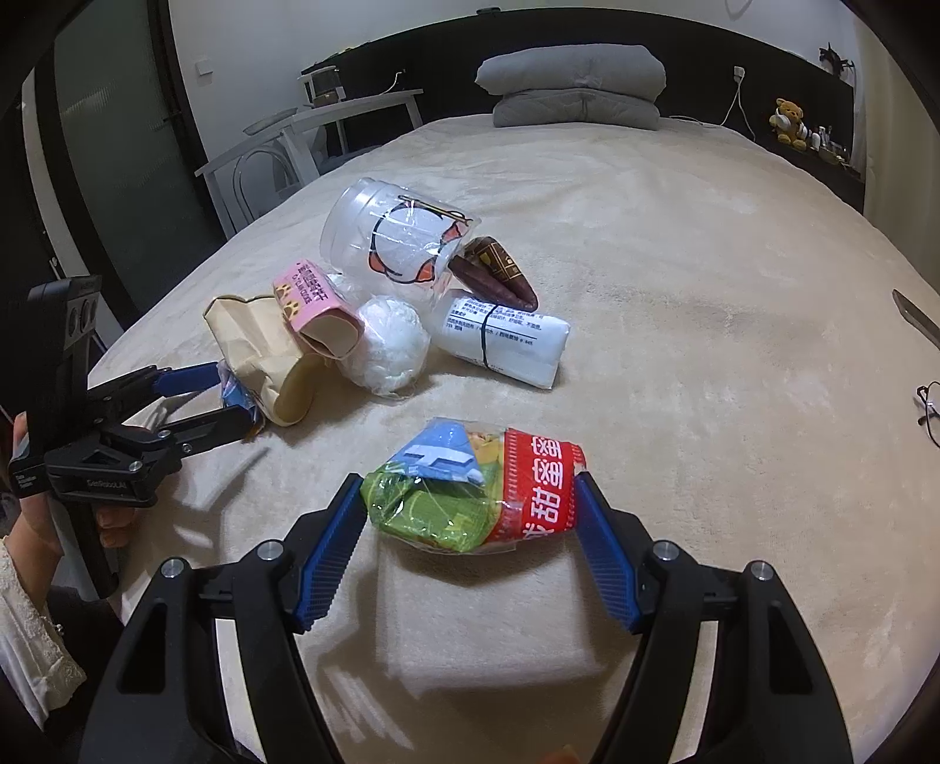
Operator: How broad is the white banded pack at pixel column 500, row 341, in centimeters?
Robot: Somewhere near 3 centimeters.
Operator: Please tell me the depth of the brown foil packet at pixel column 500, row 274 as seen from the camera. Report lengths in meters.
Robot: It's about 0.19 meters away.
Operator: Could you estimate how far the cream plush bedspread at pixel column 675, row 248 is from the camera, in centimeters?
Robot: Close to 25 centimeters.
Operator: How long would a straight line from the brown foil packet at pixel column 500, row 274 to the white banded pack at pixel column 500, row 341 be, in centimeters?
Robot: Somewhere around 4 centimeters.
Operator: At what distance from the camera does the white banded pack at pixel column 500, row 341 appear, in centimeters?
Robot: 17 centimeters.
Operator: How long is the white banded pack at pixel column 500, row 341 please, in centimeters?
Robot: I'd say 7 centimeters.
